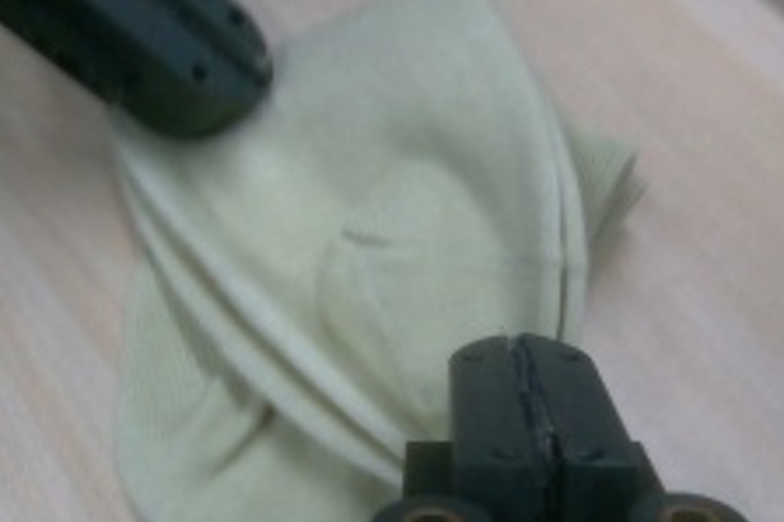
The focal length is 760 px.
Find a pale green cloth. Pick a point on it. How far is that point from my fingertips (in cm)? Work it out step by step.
Where the fingertips would meet: pixel (502, 405), depth: about 11.2 cm
Pale green cloth: pixel (369, 232), depth: about 11.7 cm
Forward = object depth - fingertip depth = 11.7 - 11.2 = 0.5 cm
Right of the fingertips: about -2.0 cm
Down from the fingertips: about -2.6 cm
Straight-line distance = sqrt(forward^2 + right^2 + down^2) = sqrt(0.5^2 + (-2.0)^2 + (-2.6)^2) = 3.3 cm
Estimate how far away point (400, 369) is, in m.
0.106
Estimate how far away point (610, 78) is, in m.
0.161
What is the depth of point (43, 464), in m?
0.132
